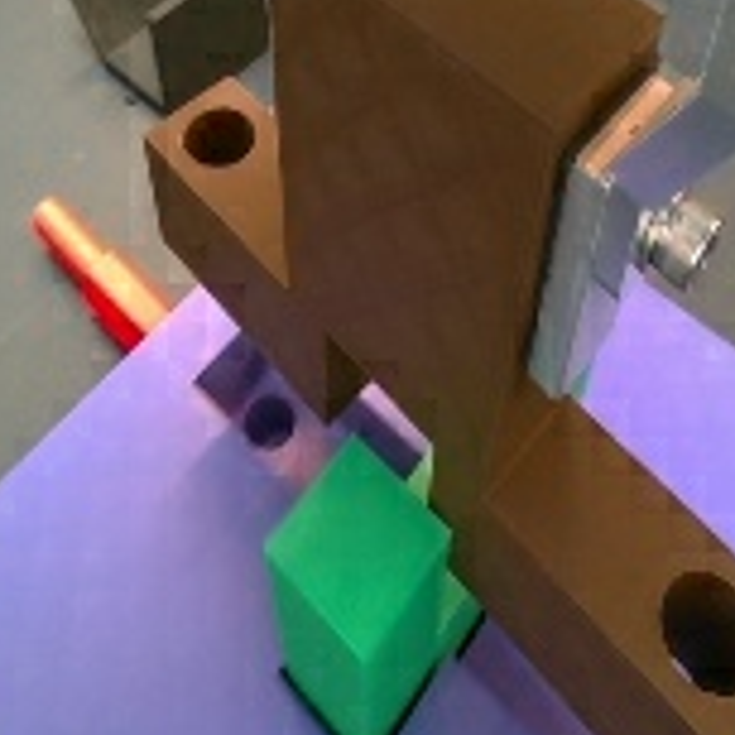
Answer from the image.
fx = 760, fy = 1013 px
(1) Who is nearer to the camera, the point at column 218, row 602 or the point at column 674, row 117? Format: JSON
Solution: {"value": "point at column 674, row 117"}
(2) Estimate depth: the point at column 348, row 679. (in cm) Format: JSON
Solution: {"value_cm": 16.5}
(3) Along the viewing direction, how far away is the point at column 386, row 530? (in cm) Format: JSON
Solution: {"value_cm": 16.6}
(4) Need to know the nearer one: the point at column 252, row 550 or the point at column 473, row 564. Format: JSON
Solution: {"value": "point at column 473, row 564"}
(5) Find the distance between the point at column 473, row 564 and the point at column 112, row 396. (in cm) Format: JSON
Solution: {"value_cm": 13.5}
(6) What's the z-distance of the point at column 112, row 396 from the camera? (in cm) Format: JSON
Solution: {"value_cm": 24.9}
